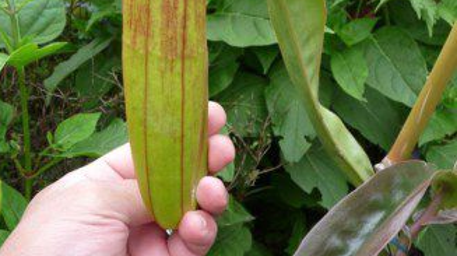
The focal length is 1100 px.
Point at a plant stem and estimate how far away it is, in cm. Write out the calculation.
Pixel: (25, 129)
Opposite edges: (21, 69), (30, 197)
Span in pixels = sqrt((30 - 21)^2 + (197 - 69)^2) = 128 px
Physical span: about 7.6 cm
Distance = focal length * physical span / span in pixels = 1100 * 7.6 / 128 = 65.3 cm
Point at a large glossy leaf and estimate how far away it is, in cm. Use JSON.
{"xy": [299, 35], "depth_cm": 53.3}
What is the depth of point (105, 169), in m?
0.61
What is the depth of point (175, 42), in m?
0.47
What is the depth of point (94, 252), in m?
0.59
